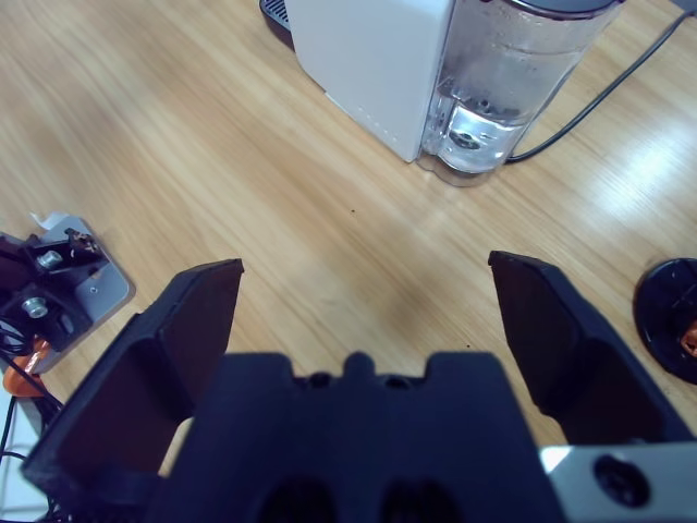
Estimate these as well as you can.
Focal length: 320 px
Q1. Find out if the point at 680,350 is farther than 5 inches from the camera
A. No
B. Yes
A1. B. Yes

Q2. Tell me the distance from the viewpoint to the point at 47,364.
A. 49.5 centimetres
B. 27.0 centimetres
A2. B. 27.0 centimetres

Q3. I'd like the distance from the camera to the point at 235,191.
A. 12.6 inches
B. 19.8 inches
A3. A. 12.6 inches

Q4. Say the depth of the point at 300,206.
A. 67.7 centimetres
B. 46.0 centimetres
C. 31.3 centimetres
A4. C. 31.3 centimetres

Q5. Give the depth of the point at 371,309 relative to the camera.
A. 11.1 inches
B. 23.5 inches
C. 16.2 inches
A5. A. 11.1 inches

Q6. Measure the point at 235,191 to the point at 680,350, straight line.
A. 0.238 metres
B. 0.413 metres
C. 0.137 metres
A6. B. 0.413 metres

